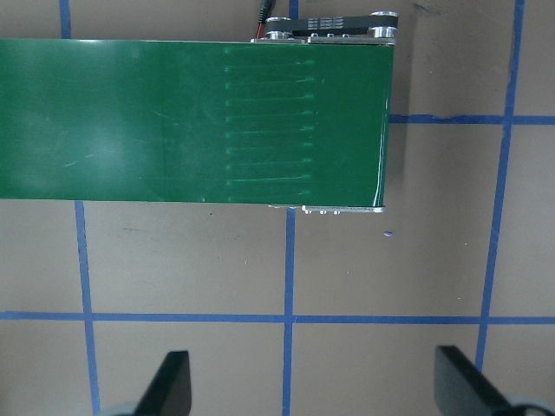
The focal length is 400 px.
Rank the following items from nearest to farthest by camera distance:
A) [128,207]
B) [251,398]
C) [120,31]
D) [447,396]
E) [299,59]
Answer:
[447,396] < [299,59] < [120,31] < [128,207] < [251,398]

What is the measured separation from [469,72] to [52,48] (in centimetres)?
41.9

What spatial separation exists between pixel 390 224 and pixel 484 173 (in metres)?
0.119

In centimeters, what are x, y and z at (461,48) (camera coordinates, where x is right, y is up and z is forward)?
(19.4, 17.0, 42.9)

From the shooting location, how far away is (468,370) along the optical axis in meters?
0.125

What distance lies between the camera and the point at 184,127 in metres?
0.377

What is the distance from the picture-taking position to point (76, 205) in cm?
46.4

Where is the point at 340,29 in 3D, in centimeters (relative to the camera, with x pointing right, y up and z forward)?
(5.4, 16.2, 36.4)

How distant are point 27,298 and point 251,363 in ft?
0.939

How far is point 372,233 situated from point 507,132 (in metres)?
0.187

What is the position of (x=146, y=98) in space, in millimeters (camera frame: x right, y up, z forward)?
(-125, 101, 372)

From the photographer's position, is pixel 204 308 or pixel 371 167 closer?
pixel 371 167

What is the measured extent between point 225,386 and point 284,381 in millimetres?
75

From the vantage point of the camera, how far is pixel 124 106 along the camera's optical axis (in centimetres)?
37.4

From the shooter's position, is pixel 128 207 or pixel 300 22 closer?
pixel 300 22

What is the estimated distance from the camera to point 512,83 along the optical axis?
0.436m

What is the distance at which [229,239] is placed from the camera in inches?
18.57

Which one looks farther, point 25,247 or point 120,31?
point 25,247

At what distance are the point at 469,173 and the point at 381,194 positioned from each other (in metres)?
0.139

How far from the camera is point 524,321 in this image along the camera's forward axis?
1.612ft

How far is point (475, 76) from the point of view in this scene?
43.5 cm

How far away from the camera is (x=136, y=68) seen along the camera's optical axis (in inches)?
14.47

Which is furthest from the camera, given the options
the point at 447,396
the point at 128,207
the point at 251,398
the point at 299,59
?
the point at 251,398
